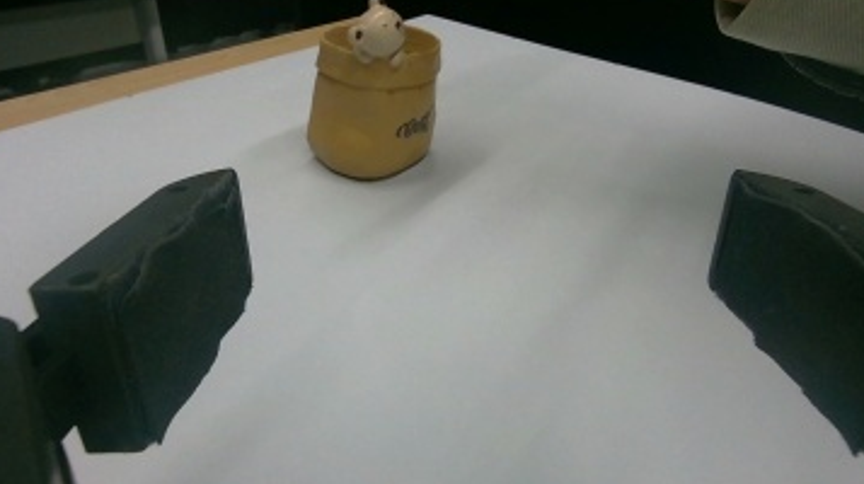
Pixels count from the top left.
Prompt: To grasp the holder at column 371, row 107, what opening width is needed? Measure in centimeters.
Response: 7.1 centimeters

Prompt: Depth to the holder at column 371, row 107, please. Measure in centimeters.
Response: 30.5 centimeters

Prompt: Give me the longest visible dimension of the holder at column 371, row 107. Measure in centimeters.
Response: 10.2 centimeters

